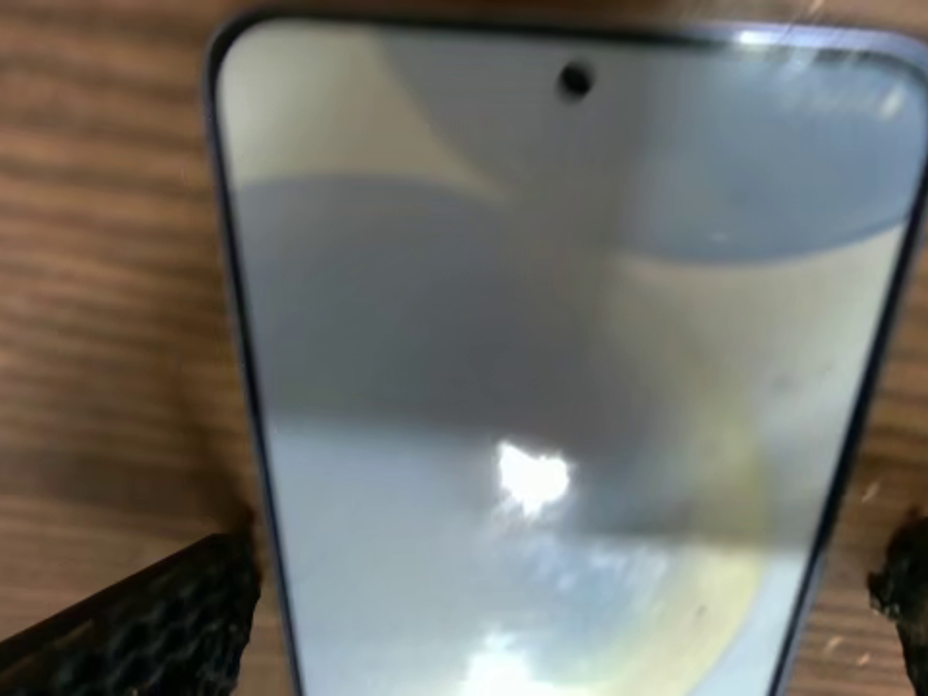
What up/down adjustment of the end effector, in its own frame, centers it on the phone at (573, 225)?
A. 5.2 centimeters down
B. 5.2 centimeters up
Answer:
B. 5.2 centimeters up
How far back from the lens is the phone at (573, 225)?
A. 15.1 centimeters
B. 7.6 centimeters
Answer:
B. 7.6 centimeters
